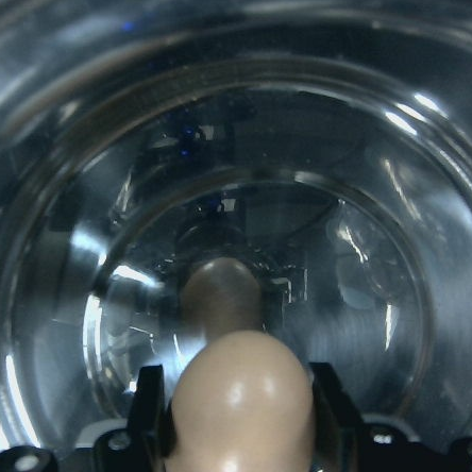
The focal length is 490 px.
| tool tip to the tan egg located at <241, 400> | 27 mm |
